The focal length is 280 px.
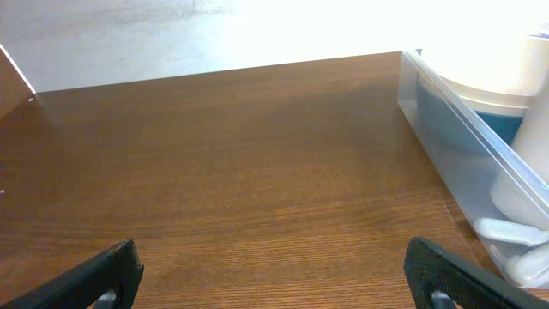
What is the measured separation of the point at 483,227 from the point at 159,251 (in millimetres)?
300

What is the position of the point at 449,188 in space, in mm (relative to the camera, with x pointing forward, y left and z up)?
(290, -183, -35)

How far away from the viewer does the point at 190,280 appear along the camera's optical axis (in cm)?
25.1

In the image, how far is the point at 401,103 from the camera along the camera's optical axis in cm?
41.5

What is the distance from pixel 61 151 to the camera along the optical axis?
43.3cm

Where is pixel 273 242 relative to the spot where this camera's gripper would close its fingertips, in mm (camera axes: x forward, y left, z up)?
(176, 2, -52)

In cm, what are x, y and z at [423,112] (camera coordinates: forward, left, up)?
(33.1, -17.7, 5.0)

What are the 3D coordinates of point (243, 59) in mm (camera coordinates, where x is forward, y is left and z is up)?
(594, 70, 203)

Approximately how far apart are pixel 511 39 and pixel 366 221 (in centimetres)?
31.0

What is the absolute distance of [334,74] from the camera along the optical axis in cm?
53.7

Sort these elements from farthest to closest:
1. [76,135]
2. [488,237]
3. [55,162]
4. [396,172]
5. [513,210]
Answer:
1. [76,135]
2. [55,162]
3. [396,172]
4. [488,237]
5. [513,210]

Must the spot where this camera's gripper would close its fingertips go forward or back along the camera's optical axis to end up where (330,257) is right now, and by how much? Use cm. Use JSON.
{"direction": "forward", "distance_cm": 15.8}

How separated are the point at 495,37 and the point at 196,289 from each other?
46.3cm

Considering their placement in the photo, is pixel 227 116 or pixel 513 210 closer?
pixel 513 210

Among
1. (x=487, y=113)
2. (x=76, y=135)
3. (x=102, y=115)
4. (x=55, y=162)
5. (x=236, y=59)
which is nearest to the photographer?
(x=487, y=113)

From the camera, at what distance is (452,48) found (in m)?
0.362

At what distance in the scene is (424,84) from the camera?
0.317 m

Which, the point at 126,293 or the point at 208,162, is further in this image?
the point at 208,162

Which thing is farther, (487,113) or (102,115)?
(102,115)

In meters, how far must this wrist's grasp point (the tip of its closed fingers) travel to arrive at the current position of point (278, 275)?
0.167

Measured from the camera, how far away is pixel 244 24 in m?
0.550

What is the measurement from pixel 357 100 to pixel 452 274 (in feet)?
1.344

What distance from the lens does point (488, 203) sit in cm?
22.4

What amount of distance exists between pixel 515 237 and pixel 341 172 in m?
0.169

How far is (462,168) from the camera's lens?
0.847 ft

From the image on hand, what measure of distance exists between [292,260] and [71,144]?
0.409 meters

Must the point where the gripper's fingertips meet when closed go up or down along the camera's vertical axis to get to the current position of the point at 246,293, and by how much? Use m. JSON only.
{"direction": "down", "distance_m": 0.085}
